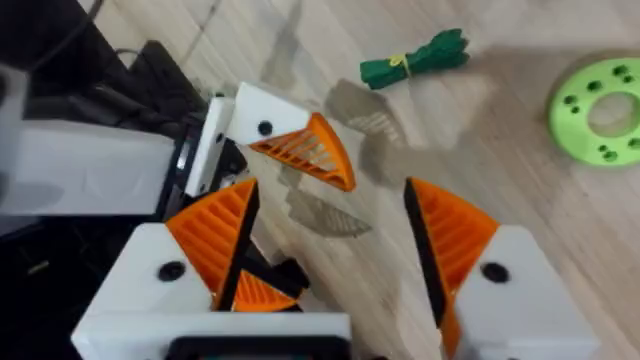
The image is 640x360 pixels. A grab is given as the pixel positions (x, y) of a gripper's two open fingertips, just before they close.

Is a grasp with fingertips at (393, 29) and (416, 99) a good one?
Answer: Yes

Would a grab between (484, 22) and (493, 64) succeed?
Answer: No

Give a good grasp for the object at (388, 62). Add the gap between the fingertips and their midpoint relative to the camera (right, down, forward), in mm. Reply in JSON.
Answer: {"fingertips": [[409, 40], [420, 86]], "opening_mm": 45, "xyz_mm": [87, -107, 353]}

